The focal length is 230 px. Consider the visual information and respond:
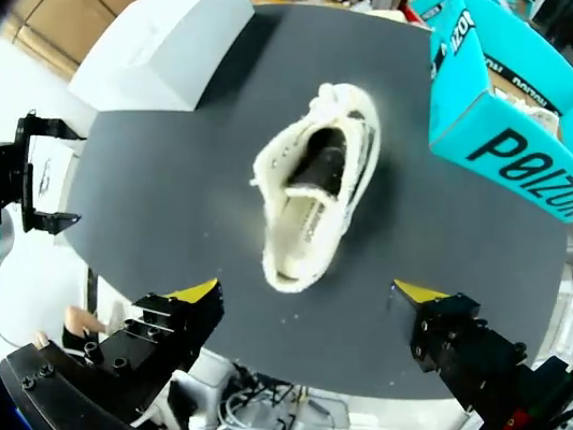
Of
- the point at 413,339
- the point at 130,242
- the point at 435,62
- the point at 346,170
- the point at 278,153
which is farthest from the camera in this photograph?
the point at 130,242

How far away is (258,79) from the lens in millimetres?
329

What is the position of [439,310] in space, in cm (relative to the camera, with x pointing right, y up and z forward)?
(5.7, -3.7, 6.7)

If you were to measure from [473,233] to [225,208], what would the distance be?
1.174 feet

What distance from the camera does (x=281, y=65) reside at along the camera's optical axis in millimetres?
326

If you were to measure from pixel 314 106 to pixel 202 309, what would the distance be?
0.237 m

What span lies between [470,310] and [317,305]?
0.230m

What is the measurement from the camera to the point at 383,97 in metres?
0.288

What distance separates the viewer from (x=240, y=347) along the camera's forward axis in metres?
0.282

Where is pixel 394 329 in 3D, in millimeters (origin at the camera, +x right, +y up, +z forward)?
(138, -154, 249)

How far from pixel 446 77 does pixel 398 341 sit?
0.365m

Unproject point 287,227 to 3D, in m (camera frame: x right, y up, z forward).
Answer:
(0.001, -0.014, 0.258)

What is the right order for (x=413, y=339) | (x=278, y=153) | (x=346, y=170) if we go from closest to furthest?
1. (x=413, y=339)
2. (x=346, y=170)
3. (x=278, y=153)

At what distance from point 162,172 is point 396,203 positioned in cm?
36.2

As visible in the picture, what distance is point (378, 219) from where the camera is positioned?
27.1 cm

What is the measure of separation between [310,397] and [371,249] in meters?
0.964

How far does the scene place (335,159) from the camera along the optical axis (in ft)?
0.750

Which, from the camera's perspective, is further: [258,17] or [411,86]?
[258,17]

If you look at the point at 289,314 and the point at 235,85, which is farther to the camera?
the point at 235,85

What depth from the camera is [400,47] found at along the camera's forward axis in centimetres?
29.1

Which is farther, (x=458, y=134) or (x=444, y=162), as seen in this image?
(x=444, y=162)

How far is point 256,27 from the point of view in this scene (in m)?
0.351

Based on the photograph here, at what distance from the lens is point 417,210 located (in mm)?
263
